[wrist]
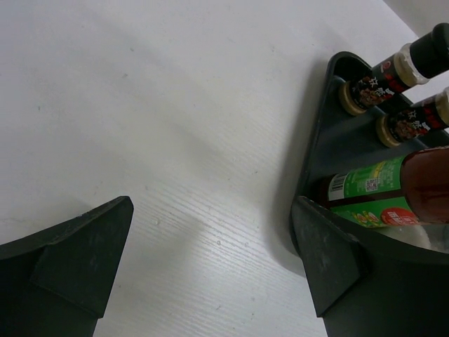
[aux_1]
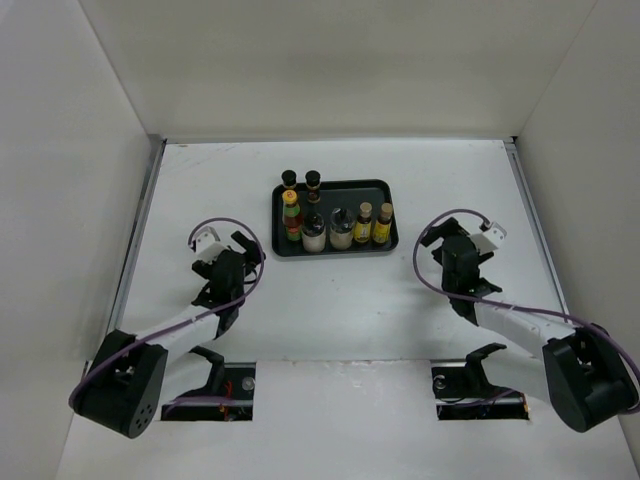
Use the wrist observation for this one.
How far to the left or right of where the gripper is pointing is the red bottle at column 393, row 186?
130mm to the right
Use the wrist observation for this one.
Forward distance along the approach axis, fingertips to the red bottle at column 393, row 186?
34mm
